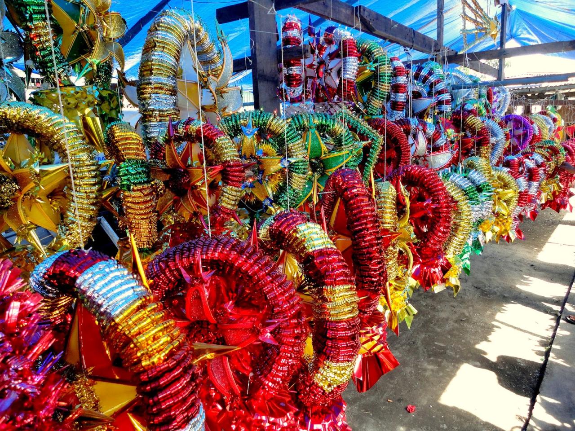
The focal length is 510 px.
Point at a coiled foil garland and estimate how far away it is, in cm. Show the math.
Position in the image: (168, 66)
Opposite edges: (144, 144), (189, 10)
Apparent size = sqrt((189 - 144)^2 + (144 - 10)^2) = 141 px
Real size ≈ 43.3 cm
Depth = focal length * real size / apparent size = 510 * 43.3 / 141 = 156.6 cm
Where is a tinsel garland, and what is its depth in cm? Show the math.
Position in the image: (325, 307)
Opposite edges: (302, 213), (337, 400)
Apparent size = sqrt((337 - 302)^2 + (400 - 213)^2) = 190 px
Real size ≈ 44.7 cm
Depth = focal length * real size / apparent size = 510 * 44.7 / 190 = 120.0 cm
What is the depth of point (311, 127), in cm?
188.3
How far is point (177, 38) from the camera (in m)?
1.571
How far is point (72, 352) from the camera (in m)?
1.011
